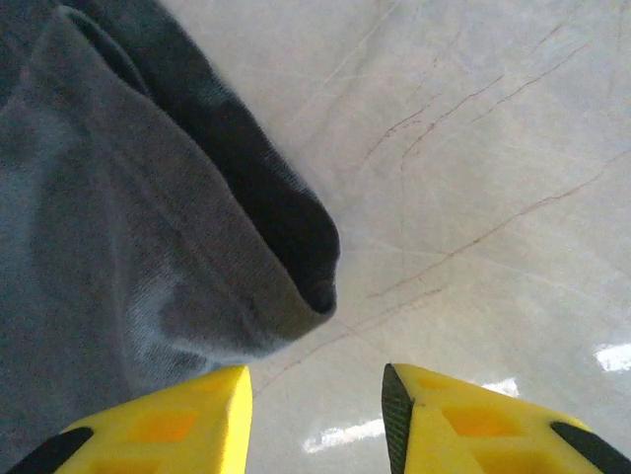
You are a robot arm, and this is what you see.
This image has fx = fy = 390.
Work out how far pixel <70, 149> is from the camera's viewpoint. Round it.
12 cm

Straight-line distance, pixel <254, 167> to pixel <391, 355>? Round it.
7 cm

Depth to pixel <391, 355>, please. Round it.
12 cm

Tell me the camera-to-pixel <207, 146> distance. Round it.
11 cm

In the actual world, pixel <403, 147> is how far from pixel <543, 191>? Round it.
4 cm

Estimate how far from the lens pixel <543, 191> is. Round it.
9 cm

